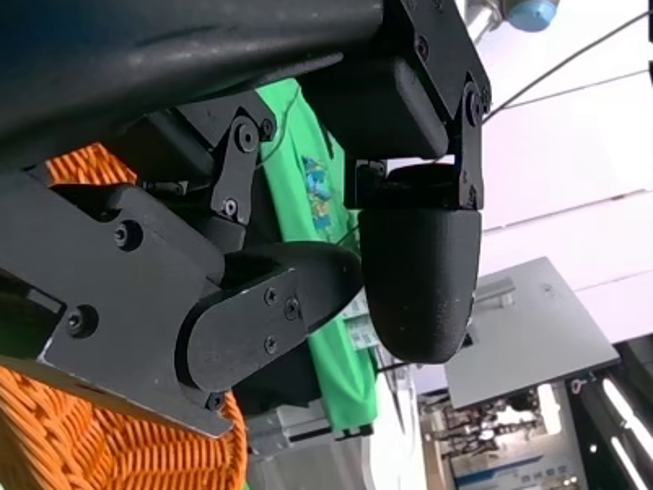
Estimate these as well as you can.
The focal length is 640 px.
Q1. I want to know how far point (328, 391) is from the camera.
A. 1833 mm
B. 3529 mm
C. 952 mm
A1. C

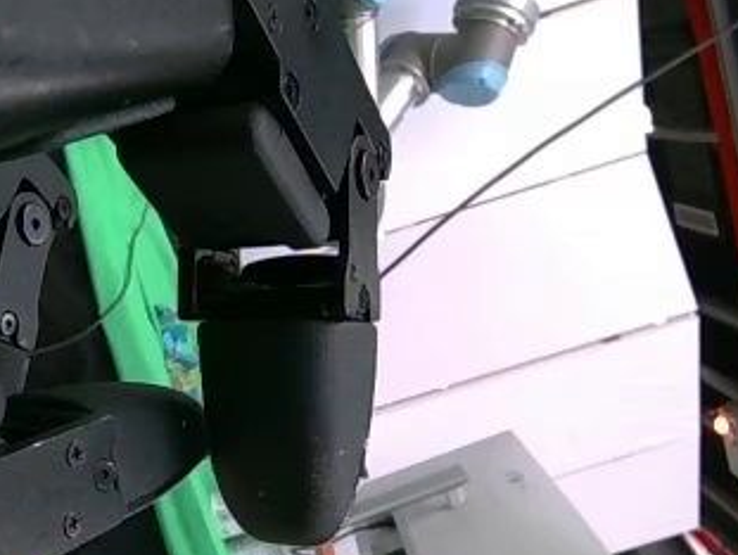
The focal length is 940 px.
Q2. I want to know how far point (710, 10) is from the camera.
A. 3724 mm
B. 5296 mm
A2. A

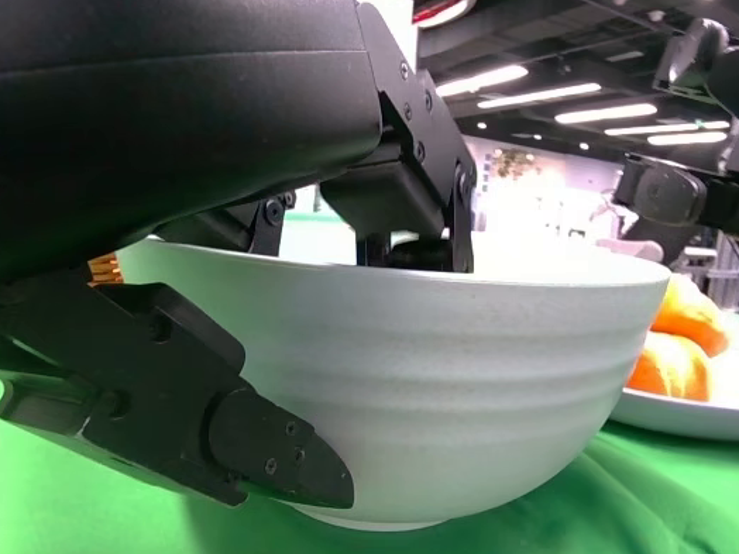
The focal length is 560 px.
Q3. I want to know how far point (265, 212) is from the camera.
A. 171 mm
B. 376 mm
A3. A

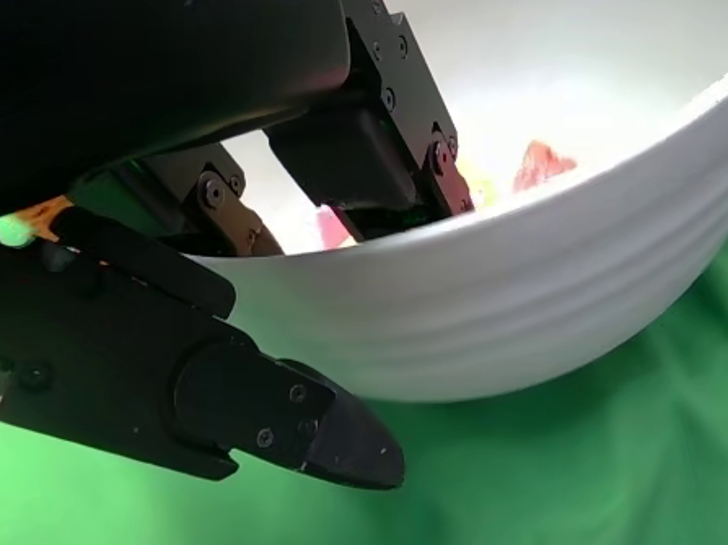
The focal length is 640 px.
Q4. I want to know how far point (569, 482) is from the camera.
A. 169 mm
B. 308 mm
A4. A

